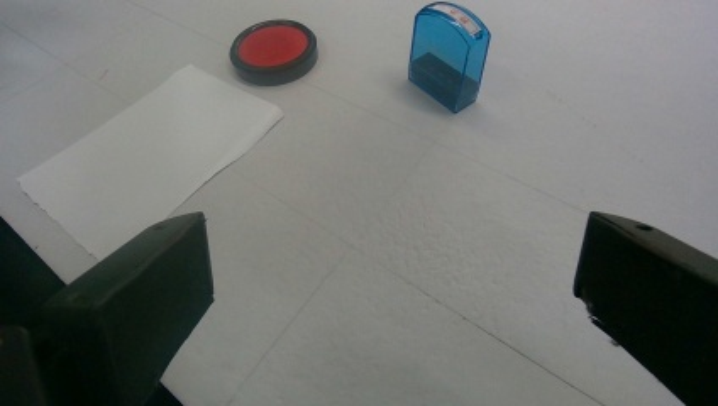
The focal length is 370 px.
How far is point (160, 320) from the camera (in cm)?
7.0
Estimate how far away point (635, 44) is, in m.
0.284
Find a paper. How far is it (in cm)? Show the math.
Pixel: (110, 186)
Opposite edges: (57, 221), (248, 93)
Size in the image = sqrt((248 - 57)^2 + (221 - 93)^2) = 230 px
True size ≈ 14.9 cm
Depth = focal length * true size / size in the image = 370 * 14.9 / 230 = 24.0 cm
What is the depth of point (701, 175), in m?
0.216
